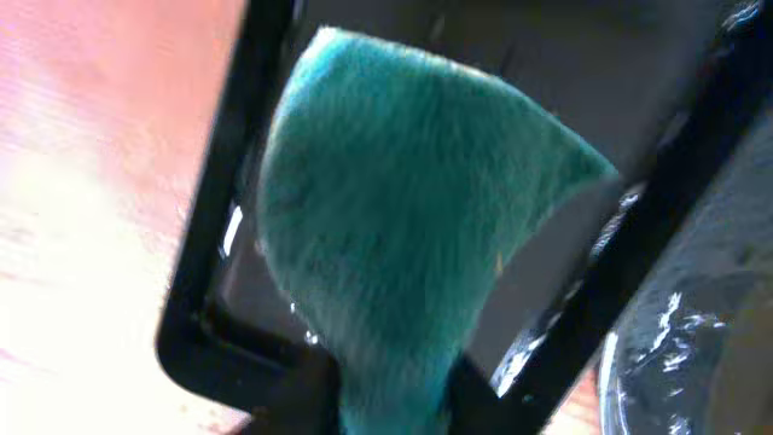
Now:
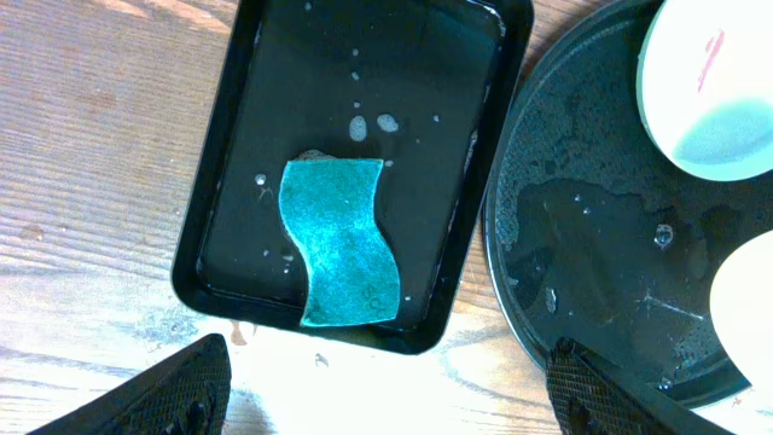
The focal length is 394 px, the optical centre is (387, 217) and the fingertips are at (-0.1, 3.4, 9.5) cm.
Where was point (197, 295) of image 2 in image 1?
[191, 364]
